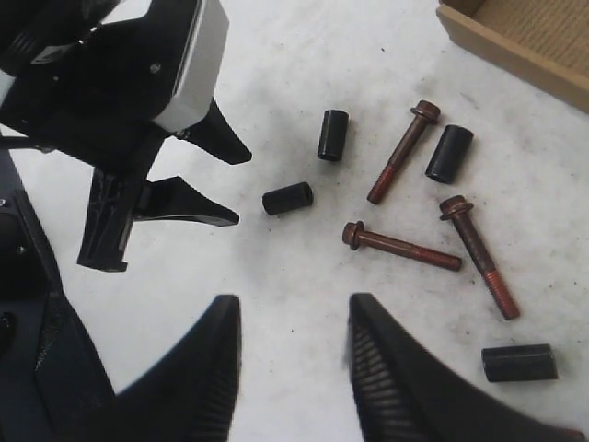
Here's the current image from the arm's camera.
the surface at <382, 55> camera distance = 328 millimeters
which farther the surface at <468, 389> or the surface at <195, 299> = the surface at <195, 299>
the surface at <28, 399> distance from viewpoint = 423 millimeters
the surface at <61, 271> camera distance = 442 millimeters
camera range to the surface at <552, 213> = 255 millimeters
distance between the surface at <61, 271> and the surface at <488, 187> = 390 millimeters
